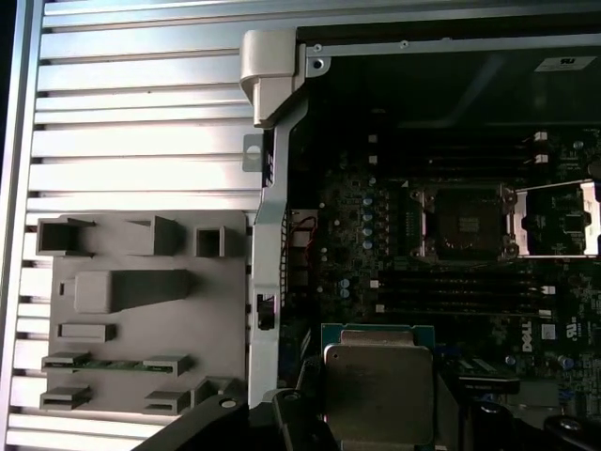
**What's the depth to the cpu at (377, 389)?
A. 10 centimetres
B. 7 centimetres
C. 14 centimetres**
C

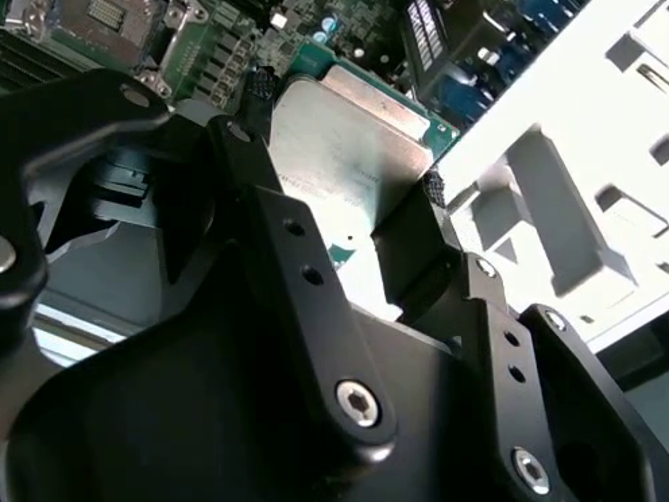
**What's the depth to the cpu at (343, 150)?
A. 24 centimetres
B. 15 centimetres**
B

